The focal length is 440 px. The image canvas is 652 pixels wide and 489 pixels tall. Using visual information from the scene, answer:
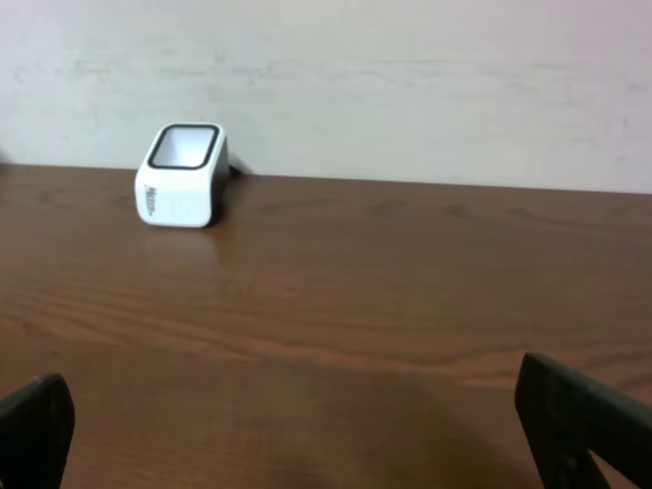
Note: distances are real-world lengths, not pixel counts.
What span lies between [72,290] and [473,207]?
445 millimetres

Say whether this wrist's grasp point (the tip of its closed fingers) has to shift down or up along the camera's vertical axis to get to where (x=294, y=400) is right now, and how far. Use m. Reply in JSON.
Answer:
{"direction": "down", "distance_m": 0.069}

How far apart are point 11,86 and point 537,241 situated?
70.9 centimetres

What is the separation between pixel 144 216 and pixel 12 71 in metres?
0.327

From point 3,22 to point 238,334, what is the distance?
0.546 meters

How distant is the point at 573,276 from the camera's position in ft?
1.395

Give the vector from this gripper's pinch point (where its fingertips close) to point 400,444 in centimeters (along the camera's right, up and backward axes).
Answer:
(5.3, -8.6, -17.5)

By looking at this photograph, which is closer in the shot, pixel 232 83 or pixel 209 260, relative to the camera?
pixel 209 260

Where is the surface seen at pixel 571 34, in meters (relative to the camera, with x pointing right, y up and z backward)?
(0.260, 0.224, -0.493)

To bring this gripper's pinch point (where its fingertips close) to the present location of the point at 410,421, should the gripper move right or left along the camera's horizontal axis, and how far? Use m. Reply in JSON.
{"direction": "right", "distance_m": 0.062}

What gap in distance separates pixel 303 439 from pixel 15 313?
276 millimetres

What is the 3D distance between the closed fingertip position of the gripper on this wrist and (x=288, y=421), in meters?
0.201

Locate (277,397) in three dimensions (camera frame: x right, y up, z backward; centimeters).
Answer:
(-3.3, -10.2, -29.4)

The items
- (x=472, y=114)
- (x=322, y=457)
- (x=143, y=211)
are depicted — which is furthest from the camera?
(x=472, y=114)

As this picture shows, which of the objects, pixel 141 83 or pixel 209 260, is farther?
pixel 141 83

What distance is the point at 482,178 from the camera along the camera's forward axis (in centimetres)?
58.9

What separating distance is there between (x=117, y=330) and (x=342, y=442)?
7.85 inches

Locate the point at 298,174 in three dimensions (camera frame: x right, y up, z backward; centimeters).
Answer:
(-4.0, 9.7, -61.0)

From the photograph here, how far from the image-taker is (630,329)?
365 mm

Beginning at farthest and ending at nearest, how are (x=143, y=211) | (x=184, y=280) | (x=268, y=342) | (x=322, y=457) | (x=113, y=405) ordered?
(x=143, y=211)
(x=184, y=280)
(x=268, y=342)
(x=113, y=405)
(x=322, y=457)

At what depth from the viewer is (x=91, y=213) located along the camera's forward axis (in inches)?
20.14

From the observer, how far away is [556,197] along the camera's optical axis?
0.568 meters

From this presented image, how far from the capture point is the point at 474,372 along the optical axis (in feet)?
1.051

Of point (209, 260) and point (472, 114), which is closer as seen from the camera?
point (209, 260)

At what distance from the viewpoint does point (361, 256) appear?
0.445 metres

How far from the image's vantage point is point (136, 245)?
45.4 cm

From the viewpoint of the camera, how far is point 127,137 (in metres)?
0.607
